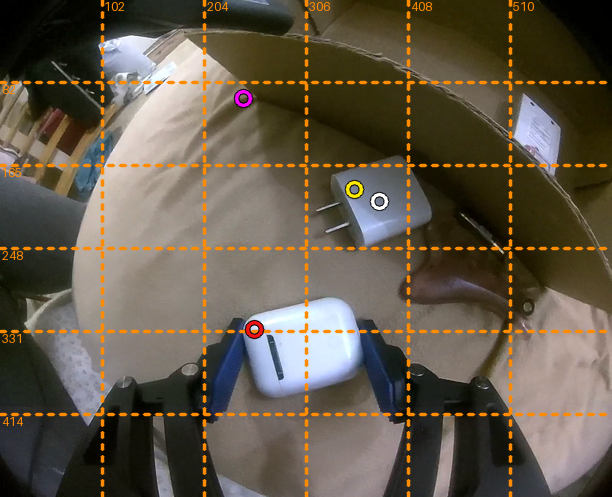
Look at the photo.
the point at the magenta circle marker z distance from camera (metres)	0.16
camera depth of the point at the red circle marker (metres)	0.11
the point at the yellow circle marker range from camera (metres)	0.12
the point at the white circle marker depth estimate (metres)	0.11
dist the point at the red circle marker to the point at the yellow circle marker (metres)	0.09
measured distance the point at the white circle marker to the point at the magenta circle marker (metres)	0.15
